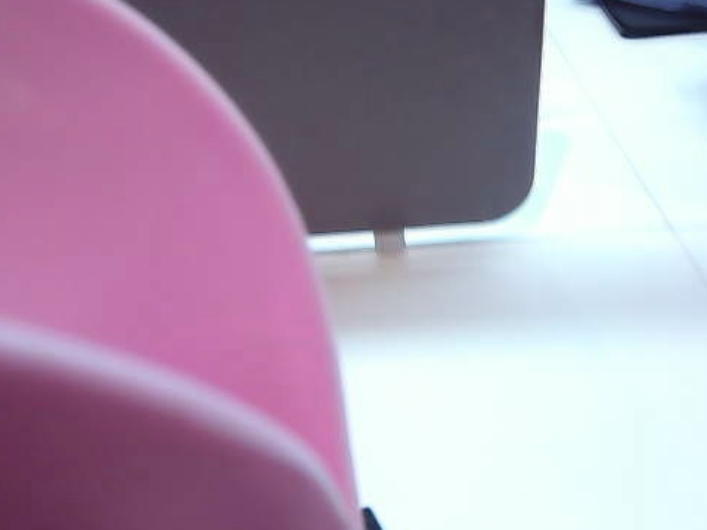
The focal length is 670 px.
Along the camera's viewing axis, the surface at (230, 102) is 0.44 meters out.
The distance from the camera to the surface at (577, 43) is 0.84 meters.
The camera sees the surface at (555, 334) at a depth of 0.42 meters.
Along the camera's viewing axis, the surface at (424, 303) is 0.46 meters out.
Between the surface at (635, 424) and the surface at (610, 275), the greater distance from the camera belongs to the surface at (610, 275).
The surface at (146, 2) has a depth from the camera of 0.40 meters.
